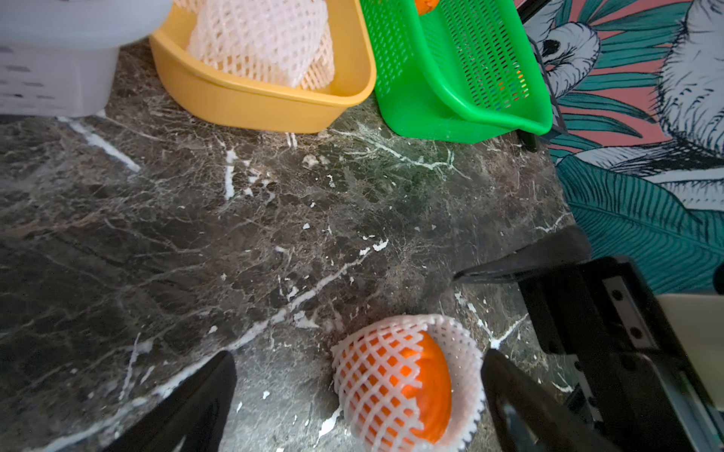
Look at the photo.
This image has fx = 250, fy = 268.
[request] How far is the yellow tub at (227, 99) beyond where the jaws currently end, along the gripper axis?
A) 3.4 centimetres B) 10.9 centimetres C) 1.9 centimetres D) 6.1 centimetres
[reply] B
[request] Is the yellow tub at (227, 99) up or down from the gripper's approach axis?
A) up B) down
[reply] A
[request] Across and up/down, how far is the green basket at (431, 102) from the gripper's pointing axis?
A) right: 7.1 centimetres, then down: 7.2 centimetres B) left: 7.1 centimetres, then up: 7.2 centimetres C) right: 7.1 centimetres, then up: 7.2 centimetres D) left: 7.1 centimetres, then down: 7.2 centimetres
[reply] C
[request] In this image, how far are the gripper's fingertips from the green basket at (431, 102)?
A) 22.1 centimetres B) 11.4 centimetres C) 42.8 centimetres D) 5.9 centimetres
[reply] A
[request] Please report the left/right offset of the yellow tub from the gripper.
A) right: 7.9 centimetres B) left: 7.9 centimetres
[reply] B
